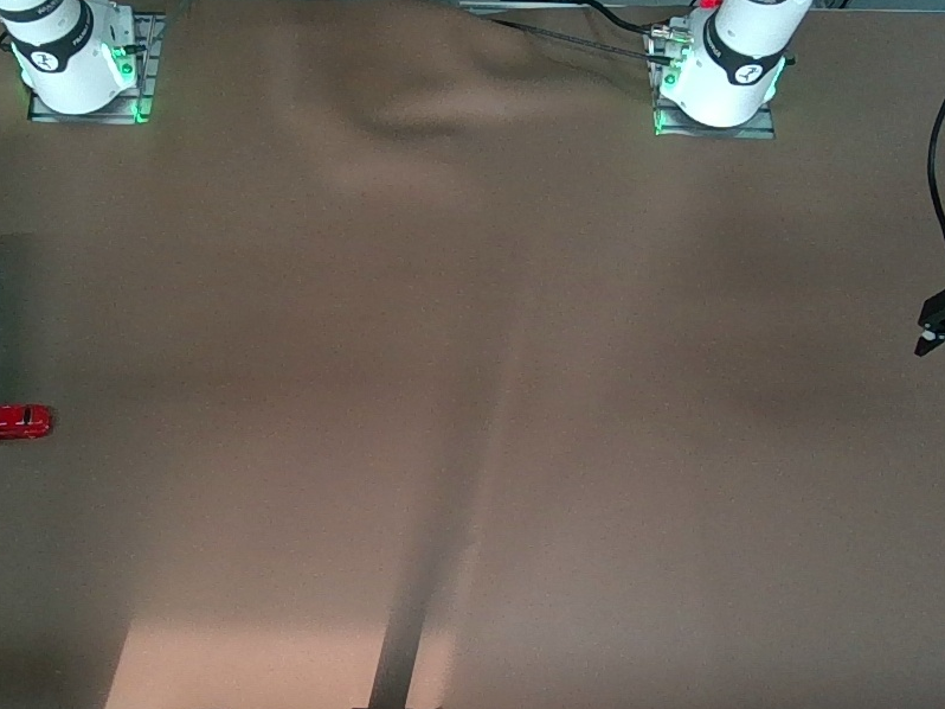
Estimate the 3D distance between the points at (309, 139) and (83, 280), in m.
0.415
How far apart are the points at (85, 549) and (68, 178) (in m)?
0.586
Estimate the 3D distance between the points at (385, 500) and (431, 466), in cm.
8.0
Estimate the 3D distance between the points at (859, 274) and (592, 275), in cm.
40.1
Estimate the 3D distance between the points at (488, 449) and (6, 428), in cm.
66.5
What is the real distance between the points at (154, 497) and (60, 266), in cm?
39.5
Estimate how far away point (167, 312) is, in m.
1.144
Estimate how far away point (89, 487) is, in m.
1.061
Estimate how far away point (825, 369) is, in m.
1.117
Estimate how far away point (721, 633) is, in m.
1.000
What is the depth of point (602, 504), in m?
1.053
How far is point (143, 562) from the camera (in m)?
1.027
